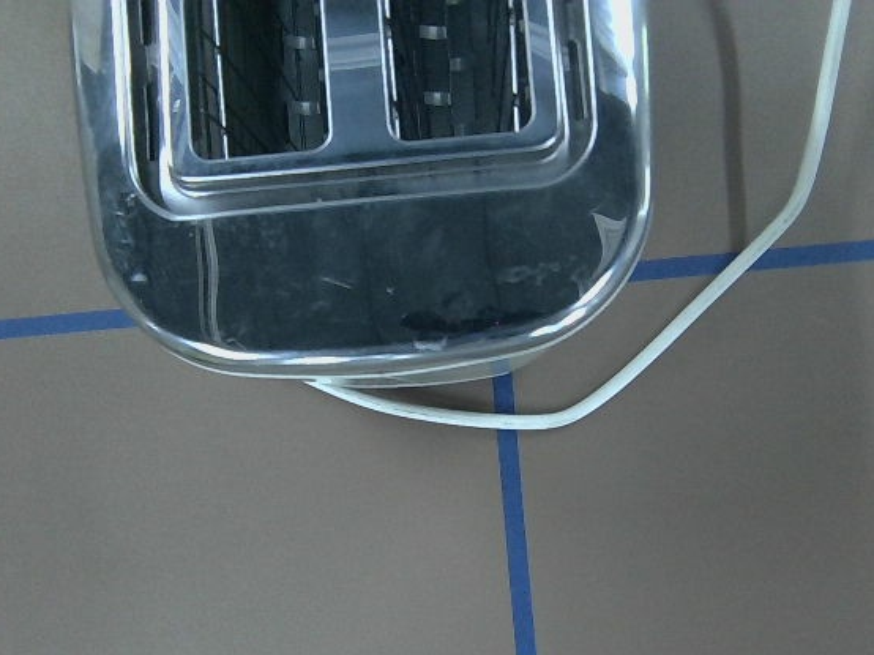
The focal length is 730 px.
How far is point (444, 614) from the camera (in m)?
0.37
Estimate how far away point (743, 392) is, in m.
0.36
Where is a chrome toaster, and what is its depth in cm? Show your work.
Location: (358, 175)
Endpoints: (90, 211), (650, 211)
Span in the image = 650 - 90 = 560 px
Actual span ≈ 15.0 cm
Depth = focal length · actual span / span in the image = 730 · 15.0 / 560 = 19.6 cm
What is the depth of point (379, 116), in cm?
19.2
